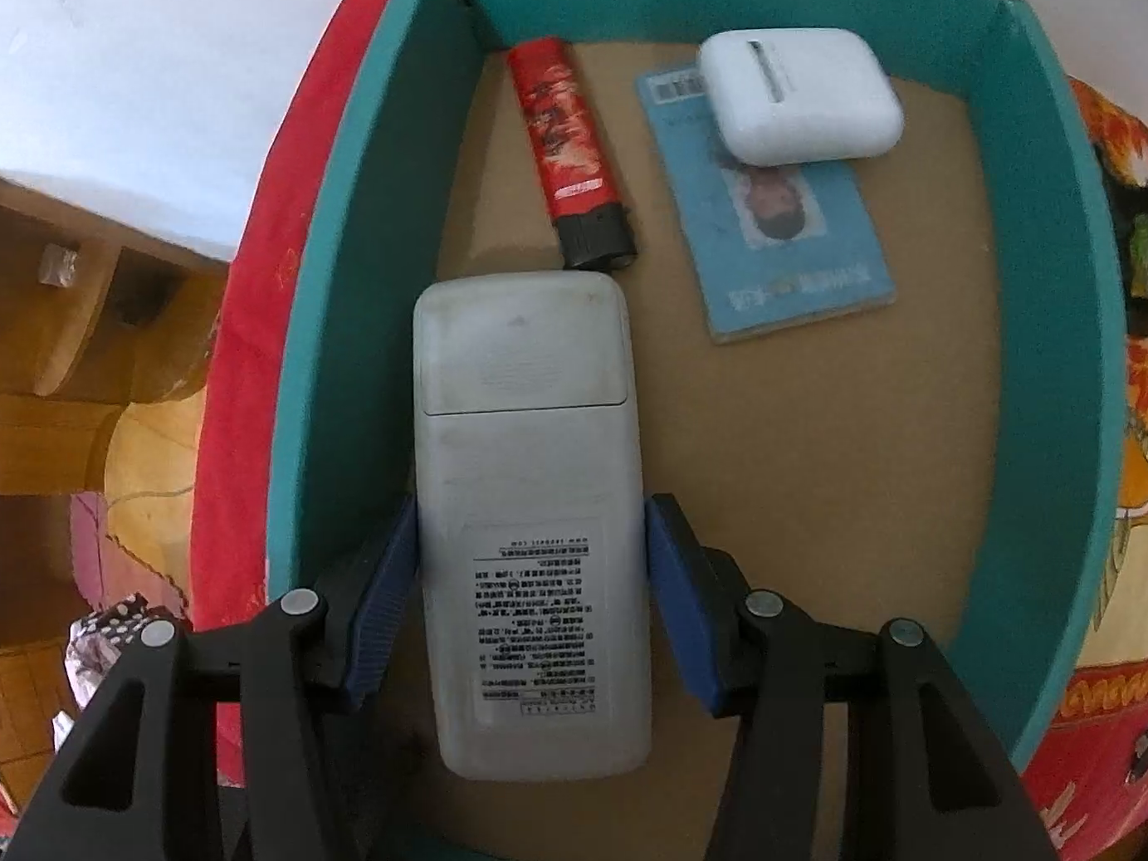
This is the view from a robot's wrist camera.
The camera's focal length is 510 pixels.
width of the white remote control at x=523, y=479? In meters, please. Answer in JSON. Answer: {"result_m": 0.049}
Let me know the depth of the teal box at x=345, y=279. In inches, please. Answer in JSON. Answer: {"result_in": 4.1}
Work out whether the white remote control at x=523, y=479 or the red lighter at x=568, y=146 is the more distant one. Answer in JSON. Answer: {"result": "red lighter"}
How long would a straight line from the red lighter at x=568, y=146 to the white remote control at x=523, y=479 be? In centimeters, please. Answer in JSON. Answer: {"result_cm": 8.8}
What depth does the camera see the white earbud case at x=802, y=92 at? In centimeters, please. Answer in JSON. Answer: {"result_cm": 10.1}
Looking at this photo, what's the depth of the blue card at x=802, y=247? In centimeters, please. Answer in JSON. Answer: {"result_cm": 11.8}
